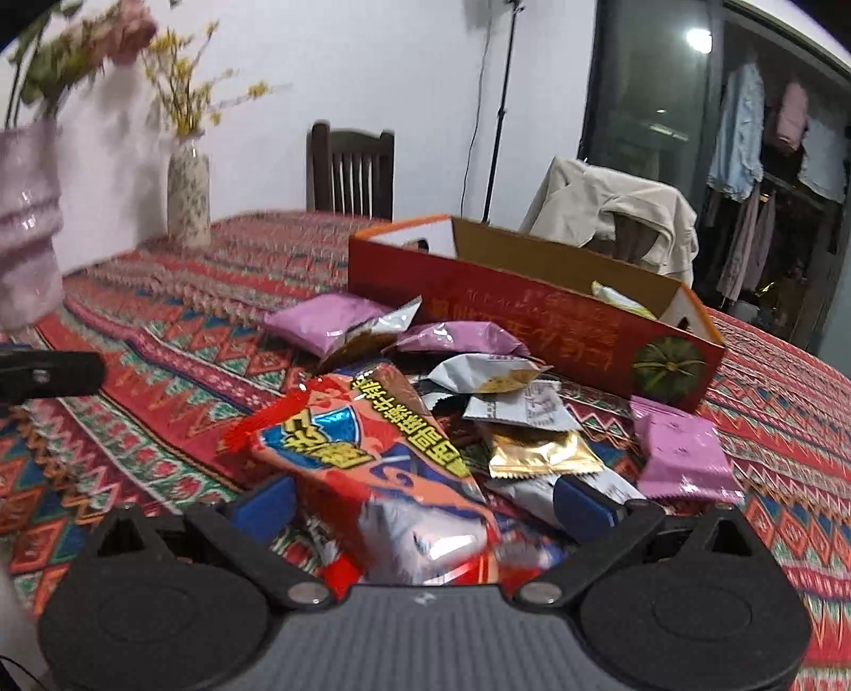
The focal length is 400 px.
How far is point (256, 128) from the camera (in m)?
0.664
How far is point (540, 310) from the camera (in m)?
0.284
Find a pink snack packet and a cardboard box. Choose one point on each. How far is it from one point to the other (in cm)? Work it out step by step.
Pink snack packet: at (453, 337), depth: about 24.7 cm
Cardboard box: at (527, 284), depth: about 27.8 cm
Offset across the image: about 7.2 cm
Depth offset = 27.8 - 24.7 = 3.1 cm
Straight-line distance = sqrt(offset across the image^2 + depth offset^2) = sqrt(7.2^2 + 3.1^2) = 7.8 cm
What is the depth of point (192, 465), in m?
0.178
